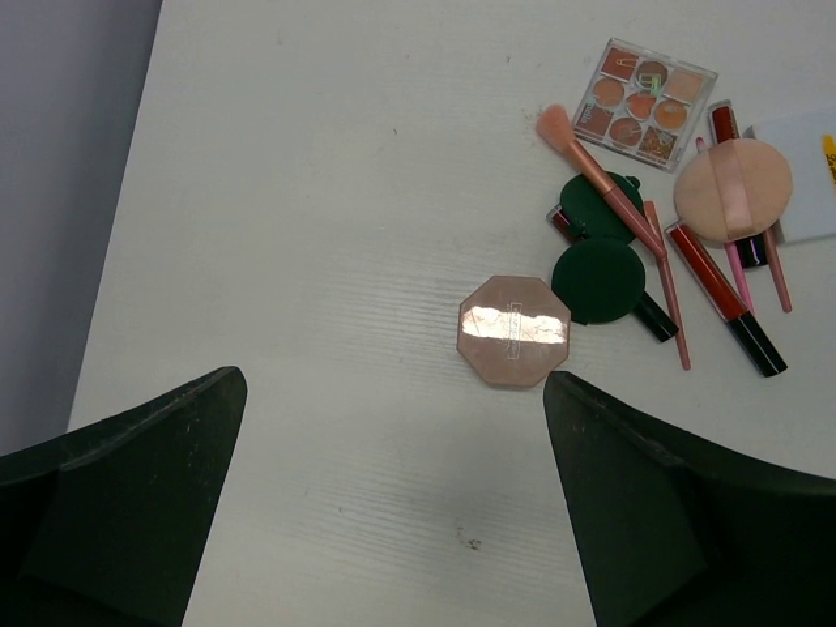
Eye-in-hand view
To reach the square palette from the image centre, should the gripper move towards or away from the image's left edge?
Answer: away from
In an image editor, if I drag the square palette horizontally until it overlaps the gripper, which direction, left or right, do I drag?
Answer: left
